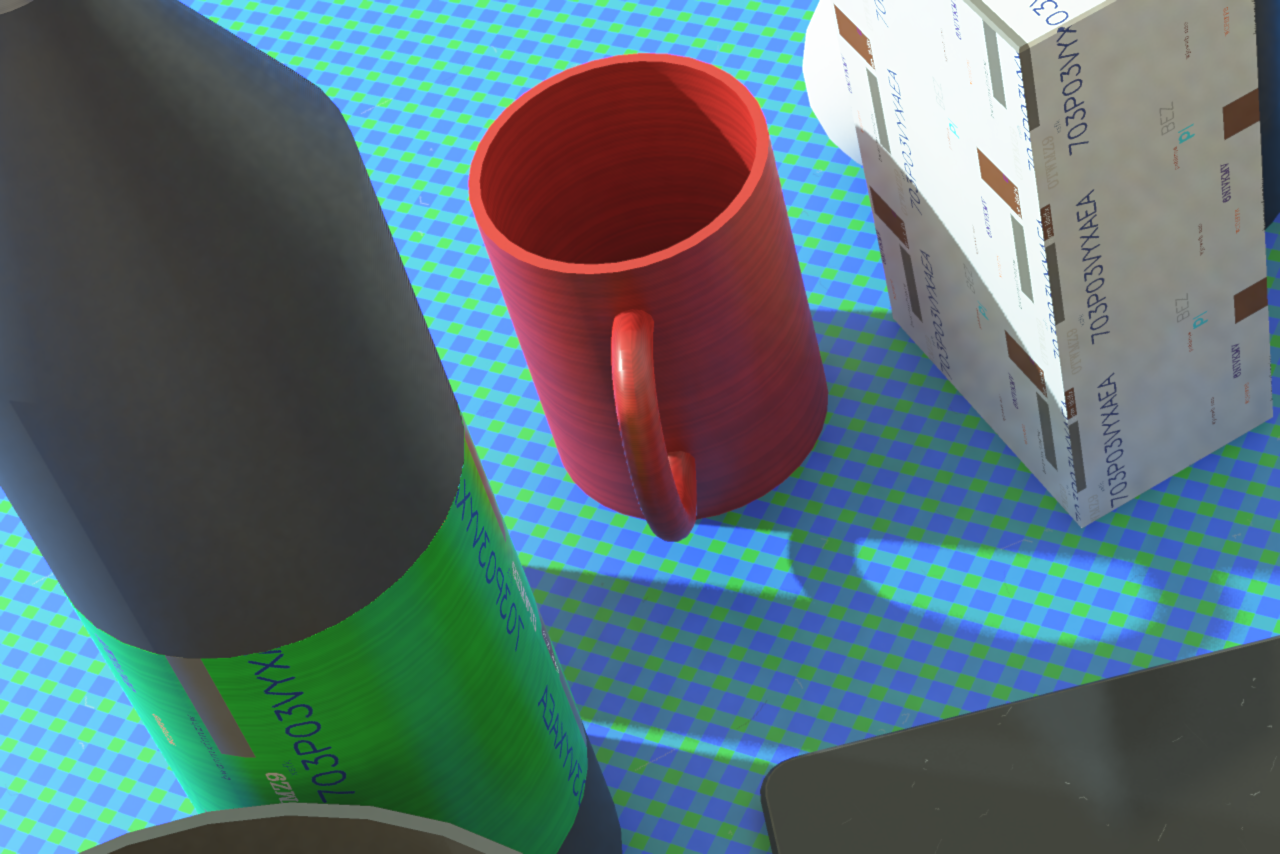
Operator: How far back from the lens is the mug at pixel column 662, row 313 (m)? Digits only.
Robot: 0.674
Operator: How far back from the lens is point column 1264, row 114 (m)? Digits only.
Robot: 0.727
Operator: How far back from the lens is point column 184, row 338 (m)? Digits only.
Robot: 0.476
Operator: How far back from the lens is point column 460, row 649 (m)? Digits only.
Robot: 0.567
